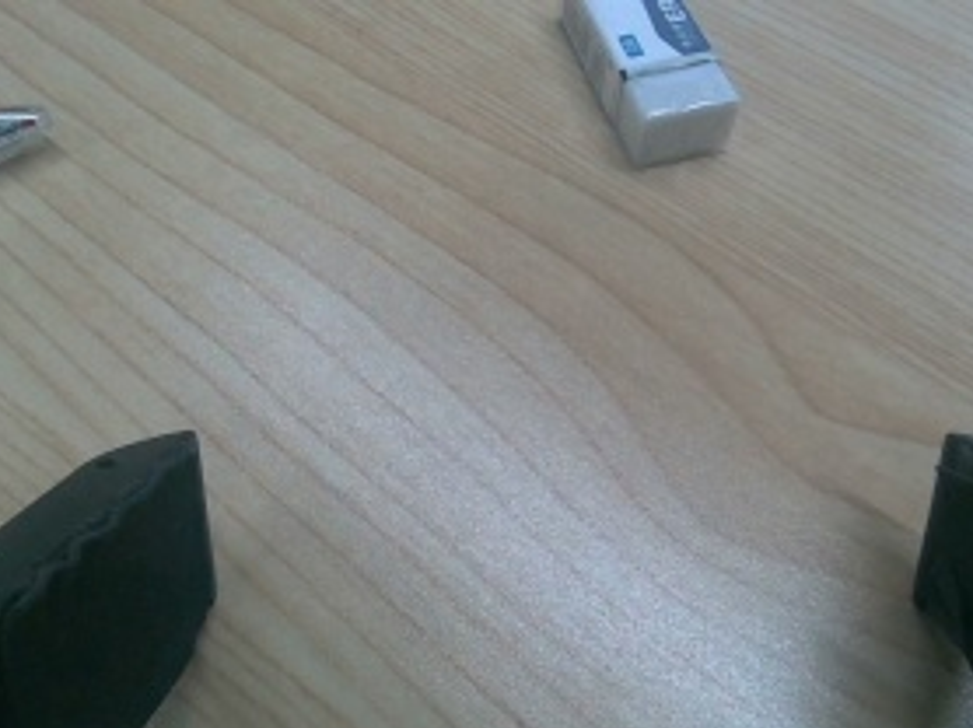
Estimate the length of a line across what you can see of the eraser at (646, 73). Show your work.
Physical size ≈ 2.0 cm
Endpoints: (600, 99), (707, 40)
Size in pixels = √((707 - 600)² + (99 - 40)²) = 122 px
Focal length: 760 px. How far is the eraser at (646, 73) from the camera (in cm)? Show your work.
Depth = focal length × physical size / size in pixels = 760 × 2.0 / 122 = 12.5 cm
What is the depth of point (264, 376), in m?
0.113
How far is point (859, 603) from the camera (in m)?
0.098
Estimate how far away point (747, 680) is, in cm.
9.3
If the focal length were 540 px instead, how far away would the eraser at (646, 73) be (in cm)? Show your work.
Depth = focal length × physical size / size in pixels = 540 × 2.0 / 122 = 8.9 cm
